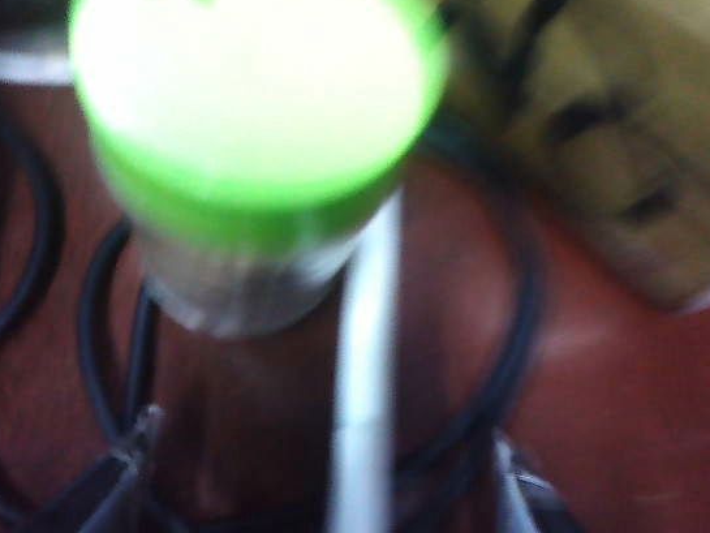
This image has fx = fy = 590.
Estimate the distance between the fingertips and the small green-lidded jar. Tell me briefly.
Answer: Looks like 6.0 centimetres.
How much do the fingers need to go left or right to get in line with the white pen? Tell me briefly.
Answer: For the white pen: 0.7 centimetres to the right.
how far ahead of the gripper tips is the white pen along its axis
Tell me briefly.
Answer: About 3.3 centimetres along the axis.
